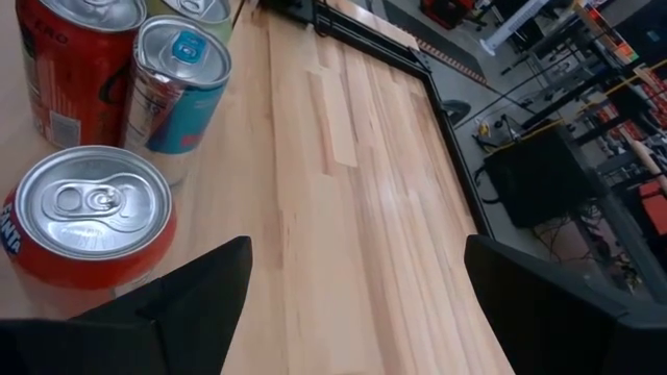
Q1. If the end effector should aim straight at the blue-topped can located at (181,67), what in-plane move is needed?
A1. Left 0.093 m / up 0.054 m.

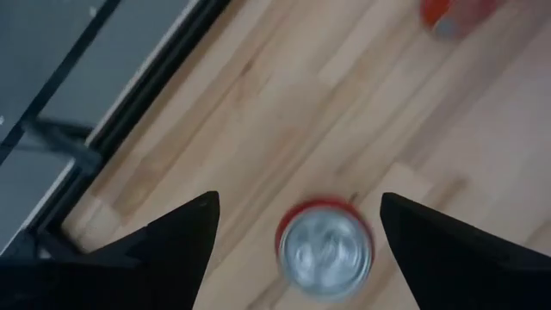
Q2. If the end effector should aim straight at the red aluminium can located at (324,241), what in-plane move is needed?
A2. Right 0.017 m / down 0.047 m.

